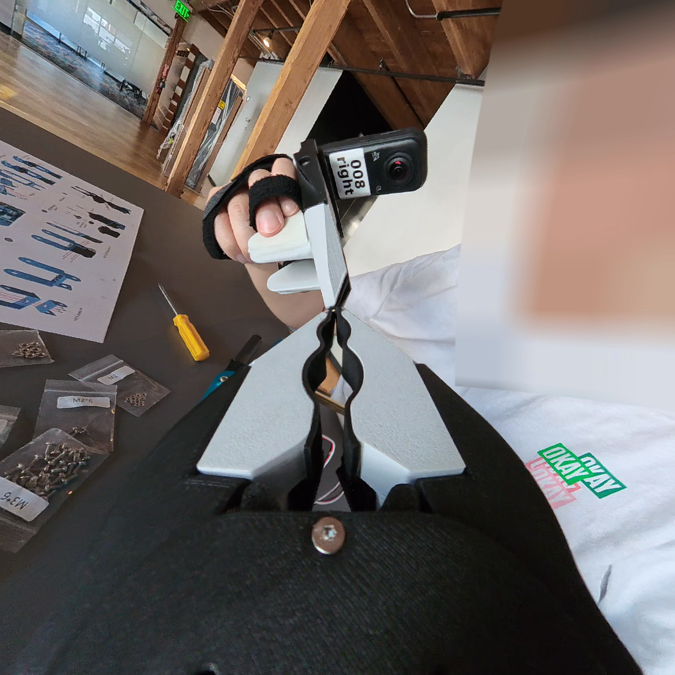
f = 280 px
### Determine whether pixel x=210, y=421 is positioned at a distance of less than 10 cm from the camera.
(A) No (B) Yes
(B) Yes

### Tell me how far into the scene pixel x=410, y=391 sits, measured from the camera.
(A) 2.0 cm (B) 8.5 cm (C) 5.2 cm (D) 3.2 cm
(B) 8.5 cm

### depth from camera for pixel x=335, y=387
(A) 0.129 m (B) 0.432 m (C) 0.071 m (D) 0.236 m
(B) 0.432 m

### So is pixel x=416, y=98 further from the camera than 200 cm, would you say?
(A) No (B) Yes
(B) Yes

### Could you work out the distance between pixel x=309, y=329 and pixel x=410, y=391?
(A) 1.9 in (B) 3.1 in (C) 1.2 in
(A) 1.9 in

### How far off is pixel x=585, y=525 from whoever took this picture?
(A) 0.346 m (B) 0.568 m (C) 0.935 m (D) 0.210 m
(D) 0.210 m

